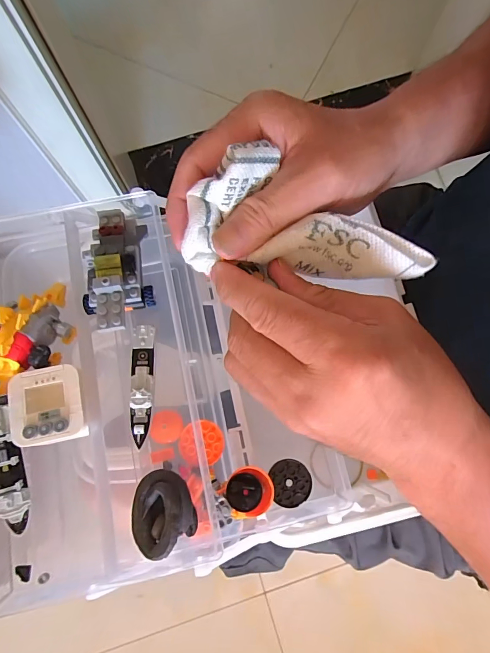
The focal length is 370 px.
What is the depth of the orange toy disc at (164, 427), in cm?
26.2
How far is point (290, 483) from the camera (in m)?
0.26
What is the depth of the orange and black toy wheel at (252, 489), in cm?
24.1
